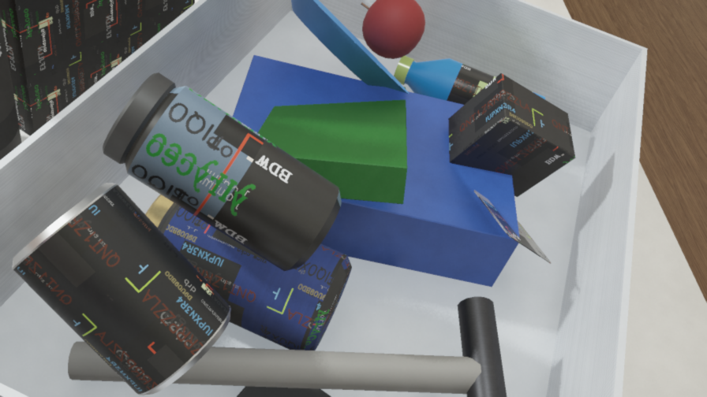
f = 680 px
<question>Judging from the image, how far is the spot at (x=645, y=152) from the can at (x=125, y=290)?
a) 2.139 m b) 1.026 m</question>
<answer>a)</answer>
<question>How far away does the jar at (x=223, y=172) sit from the point where this was shot?
a) 2.579 m b) 0.742 m c) 0.398 m d) 1.384 m</question>
<answer>c)</answer>
<question>Work out how far the can at (x=125, y=290) is from the camera's viewpoint.
a) 0.123 m b) 0.641 m c) 0.213 m d) 0.370 m</question>
<answer>d)</answer>
<question>Give me the range from the camera to the box at (x=510, y=134).
a) 0.560 m b) 0.355 m c) 0.225 m</question>
<answer>a)</answer>
<question>Range to the spot at (x=645, y=152)?
a) 1.046 m b) 0.235 m c) 0.496 m d) 2.206 m</question>
<answer>d)</answer>
<question>Which one is closer to the lens, the spot at (x=543, y=185) or the hammer at (x=344, y=367), in this image?
a) the hammer at (x=344, y=367) b) the spot at (x=543, y=185)</question>
<answer>a)</answer>
